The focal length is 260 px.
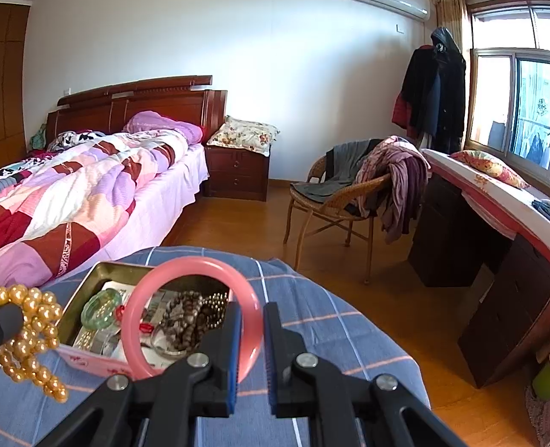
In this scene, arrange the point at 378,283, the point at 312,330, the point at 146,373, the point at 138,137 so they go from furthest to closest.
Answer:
1. the point at 138,137
2. the point at 378,283
3. the point at 312,330
4. the point at 146,373

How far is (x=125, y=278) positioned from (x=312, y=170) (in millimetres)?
1321

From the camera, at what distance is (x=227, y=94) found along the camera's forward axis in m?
2.149

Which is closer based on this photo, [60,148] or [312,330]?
[312,330]

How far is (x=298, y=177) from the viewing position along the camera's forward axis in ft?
8.304

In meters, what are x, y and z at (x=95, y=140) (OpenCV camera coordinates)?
(-1.189, -0.596, 1.400)

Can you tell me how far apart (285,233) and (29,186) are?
5.006 ft

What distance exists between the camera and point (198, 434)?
0.174 metres

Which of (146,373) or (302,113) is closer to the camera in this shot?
(146,373)

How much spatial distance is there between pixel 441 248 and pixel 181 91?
2.279m

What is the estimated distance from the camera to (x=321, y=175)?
151.8 cm

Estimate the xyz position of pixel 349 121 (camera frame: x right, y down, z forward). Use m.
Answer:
(0.725, -0.975, 2.298)

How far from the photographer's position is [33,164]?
1.273m

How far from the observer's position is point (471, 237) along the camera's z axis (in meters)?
1.219

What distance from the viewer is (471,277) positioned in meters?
1.356

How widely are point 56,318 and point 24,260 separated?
1.766 feet

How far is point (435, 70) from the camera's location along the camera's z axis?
1.477 metres

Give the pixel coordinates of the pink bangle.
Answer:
(154, 294)
